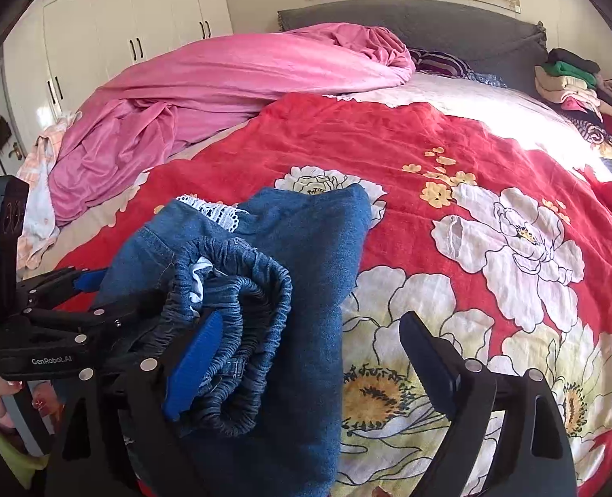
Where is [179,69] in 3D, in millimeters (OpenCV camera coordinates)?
(-300, -420, 416)

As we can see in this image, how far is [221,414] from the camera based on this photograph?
83 millimetres

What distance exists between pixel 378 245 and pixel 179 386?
0.149m

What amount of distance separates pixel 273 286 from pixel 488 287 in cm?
14.0

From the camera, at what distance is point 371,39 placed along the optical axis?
73.7 centimetres

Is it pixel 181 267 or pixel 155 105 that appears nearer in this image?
pixel 181 267

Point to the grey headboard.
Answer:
[434, 26]

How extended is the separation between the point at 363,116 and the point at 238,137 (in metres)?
0.227

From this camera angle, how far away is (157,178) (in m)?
0.295

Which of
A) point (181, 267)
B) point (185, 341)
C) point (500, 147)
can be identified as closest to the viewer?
point (185, 341)

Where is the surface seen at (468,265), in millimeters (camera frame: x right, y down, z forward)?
(113, 12, 146)

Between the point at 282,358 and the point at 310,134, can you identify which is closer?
the point at 282,358

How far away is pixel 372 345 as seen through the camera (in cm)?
12.6

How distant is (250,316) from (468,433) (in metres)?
0.098

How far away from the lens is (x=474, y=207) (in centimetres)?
18.2

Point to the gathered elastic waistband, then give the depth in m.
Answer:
(241,288), 0.105 m

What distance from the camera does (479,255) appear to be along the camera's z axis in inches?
5.89

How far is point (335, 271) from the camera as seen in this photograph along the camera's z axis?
120 millimetres

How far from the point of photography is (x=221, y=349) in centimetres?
9.5
